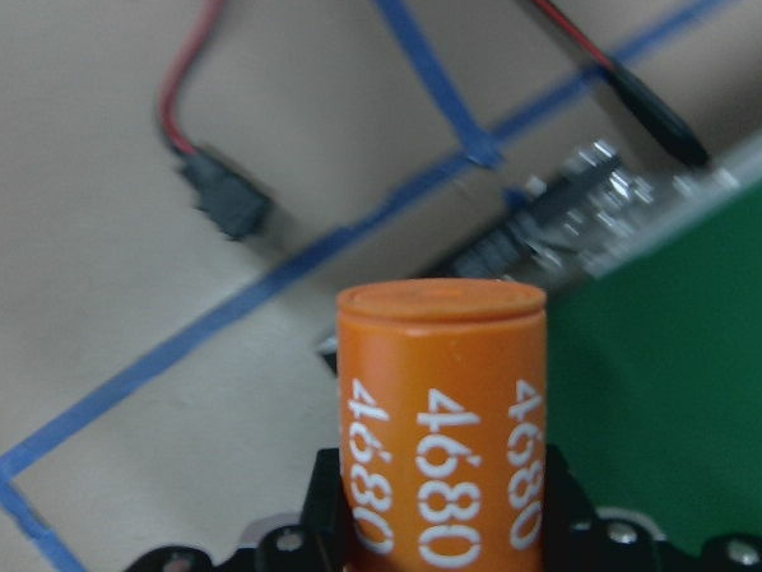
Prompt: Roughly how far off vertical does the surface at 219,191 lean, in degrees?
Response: Around 81 deg.

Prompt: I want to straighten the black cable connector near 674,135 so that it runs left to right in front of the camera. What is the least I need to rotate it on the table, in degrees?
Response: Around 47 deg.

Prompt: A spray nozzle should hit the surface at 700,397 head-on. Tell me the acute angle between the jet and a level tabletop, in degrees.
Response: Around 86 deg.

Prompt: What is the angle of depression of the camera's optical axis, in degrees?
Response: Around 80 deg.

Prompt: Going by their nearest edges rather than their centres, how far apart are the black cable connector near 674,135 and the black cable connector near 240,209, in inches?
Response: Around 5.7 inches.

